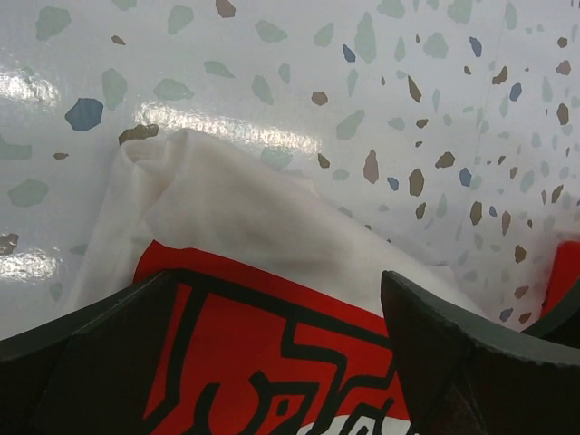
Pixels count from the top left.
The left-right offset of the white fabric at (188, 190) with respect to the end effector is 0.039 metres left.
